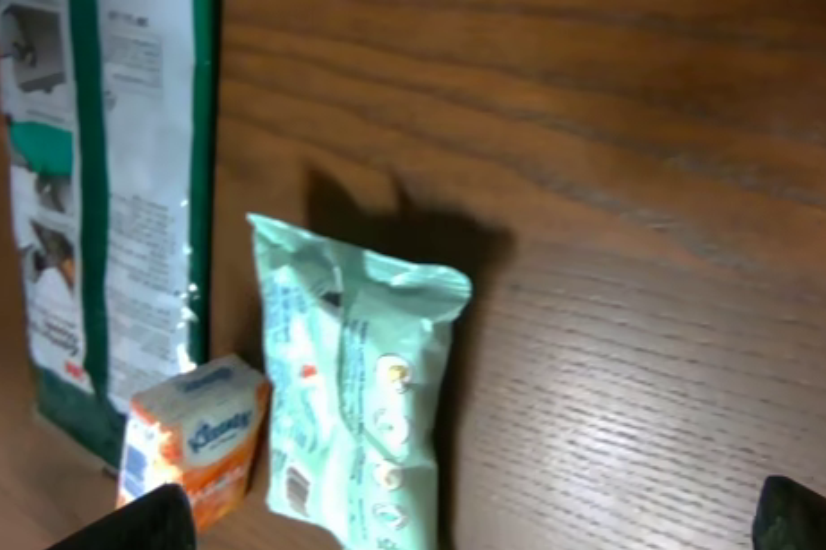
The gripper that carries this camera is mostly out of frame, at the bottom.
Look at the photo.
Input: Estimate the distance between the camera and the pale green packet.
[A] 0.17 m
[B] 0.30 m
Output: [A] 0.17 m
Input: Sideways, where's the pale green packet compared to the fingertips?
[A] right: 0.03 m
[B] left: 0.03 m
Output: [B] left: 0.03 m
